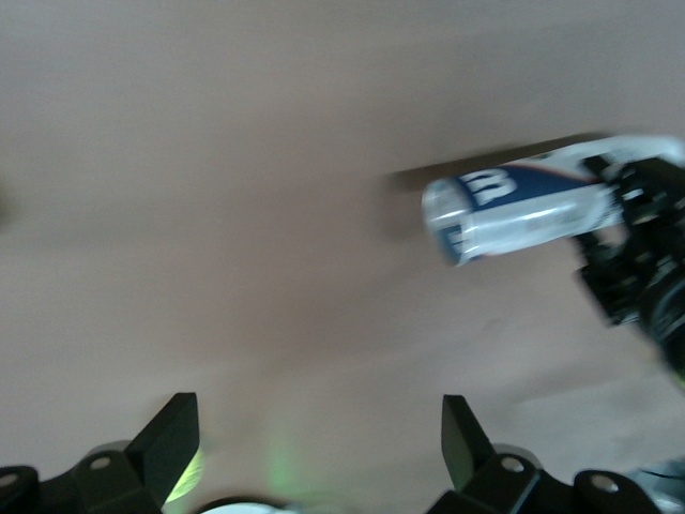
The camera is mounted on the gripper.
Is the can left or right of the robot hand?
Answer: Right, judging by the image.
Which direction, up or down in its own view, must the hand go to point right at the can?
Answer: It's up.
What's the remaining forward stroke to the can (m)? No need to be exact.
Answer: 0.17 meters or so.
